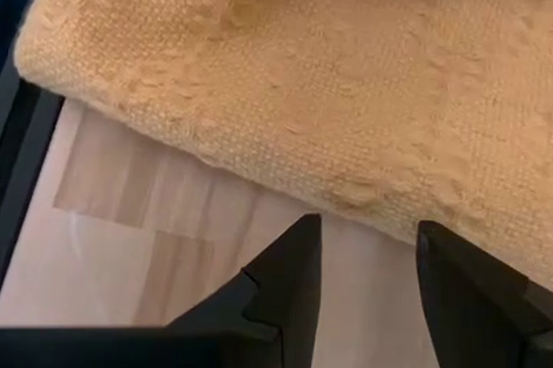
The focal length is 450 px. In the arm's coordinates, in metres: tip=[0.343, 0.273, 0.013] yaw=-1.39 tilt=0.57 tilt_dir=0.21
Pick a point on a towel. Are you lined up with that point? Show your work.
Towel: at (440, 115)
Going straight down, the gripper lands at: (367, 237)
Gap right in the image ≈ 0.020 m
Gap up in the image ≈ 0.033 m
Image right, in the arm's axes = (cos(yaw), sin(yaw)) = (cos(-1.39), sin(-1.39)) = (0.180, -0.984)
Image up, in the arm's axes = (-sin(yaw), cos(yaw)) = (0.984, 0.180)
Move = gap right × image right + gap up × image up = 0.020 × (0.180, -0.984) + 0.033 × (0.984, 0.180) = (0.036, -0.014) m
New position = tip + move = (0.343, 0.273) + (0.036, -0.014) = (0.379, 0.259) m
Distance to move = √(0.036² + (-0.014)²) = 0.039 m
Lined up (within 0.02 m)? 0.039 ≥ 0.02, so no
